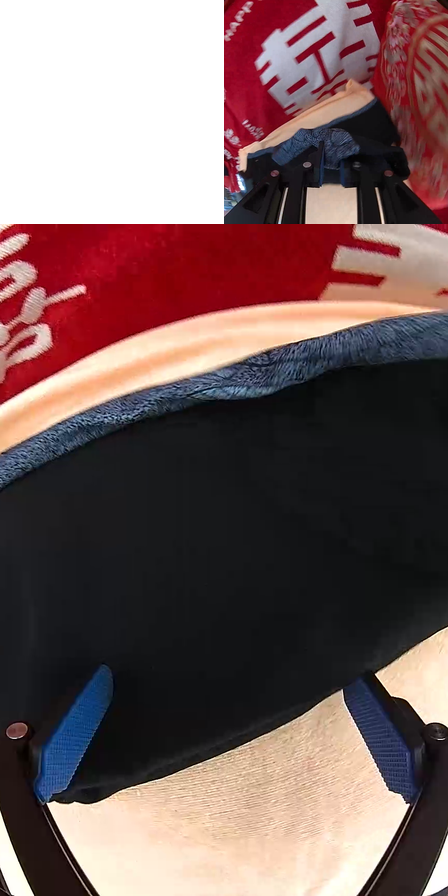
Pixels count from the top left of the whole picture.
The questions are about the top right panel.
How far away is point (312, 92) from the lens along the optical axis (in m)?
0.302

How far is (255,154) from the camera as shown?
1.447ft

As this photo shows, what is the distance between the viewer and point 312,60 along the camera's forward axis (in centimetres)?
22.6

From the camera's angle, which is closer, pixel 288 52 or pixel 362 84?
pixel 288 52

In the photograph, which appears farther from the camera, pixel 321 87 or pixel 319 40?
pixel 321 87

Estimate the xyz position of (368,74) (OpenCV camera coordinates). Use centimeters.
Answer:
(9.4, -10.9, 28.7)

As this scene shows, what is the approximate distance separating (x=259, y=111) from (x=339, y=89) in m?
0.299

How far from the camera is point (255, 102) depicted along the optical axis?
284mm

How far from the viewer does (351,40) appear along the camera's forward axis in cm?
19.5

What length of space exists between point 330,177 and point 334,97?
23.8 cm

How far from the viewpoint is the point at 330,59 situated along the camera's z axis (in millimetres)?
230

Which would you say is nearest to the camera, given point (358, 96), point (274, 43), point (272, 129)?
point (274, 43)

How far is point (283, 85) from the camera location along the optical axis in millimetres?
266

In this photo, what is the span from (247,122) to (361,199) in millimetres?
511

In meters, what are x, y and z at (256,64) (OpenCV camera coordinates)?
(-0.200, -0.127, 0.197)

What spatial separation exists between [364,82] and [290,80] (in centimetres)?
21.5

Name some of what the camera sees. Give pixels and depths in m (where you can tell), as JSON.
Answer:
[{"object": "red patterned cushion", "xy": [428, 94]}, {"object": "bunched blue patterned waistband", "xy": [333, 143]}, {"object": "peach cloth", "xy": [316, 113], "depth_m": 0.369}]

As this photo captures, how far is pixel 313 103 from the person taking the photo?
1.155 feet
